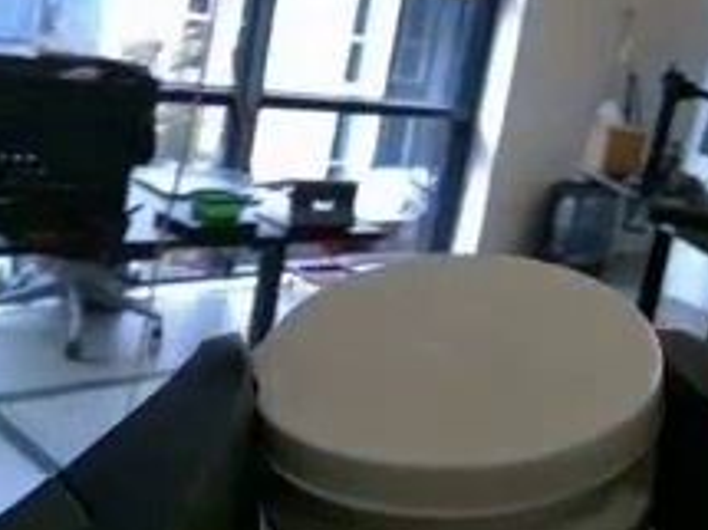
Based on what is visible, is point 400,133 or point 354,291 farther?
point 400,133

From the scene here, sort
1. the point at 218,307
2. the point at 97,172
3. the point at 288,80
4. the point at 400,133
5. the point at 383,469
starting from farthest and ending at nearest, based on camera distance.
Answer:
the point at 400,133
the point at 288,80
the point at 218,307
the point at 97,172
the point at 383,469

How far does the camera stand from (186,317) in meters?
4.261

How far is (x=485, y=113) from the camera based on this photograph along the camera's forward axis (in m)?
5.527

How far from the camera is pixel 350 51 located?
5059 mm

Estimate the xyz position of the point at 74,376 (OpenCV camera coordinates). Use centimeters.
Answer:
(-94.0, 37.3, 361.3)

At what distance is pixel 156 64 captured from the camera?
14.389 ft

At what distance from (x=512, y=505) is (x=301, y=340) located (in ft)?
0.086

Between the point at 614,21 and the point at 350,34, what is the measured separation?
58.55 inches

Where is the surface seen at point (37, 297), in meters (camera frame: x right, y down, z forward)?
(-1.232, 0.125, 4.174)

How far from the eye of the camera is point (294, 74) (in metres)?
4.882

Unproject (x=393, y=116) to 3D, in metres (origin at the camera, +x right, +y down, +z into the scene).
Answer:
(0.201, -0.751, 5.354)

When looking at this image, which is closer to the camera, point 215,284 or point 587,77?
point 215,284

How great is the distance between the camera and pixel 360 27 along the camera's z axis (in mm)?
5045

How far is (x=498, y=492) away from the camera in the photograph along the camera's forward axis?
86 millimetres

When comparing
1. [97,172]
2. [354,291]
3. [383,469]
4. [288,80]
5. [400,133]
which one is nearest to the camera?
[383,469]

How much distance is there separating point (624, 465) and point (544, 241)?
598.0 cm

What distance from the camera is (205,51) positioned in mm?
4518

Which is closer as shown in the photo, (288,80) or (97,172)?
(97,172)

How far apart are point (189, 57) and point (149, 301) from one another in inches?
41.12

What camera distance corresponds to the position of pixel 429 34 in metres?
5.354

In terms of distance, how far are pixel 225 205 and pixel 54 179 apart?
0.597 metres

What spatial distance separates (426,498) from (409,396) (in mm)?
10
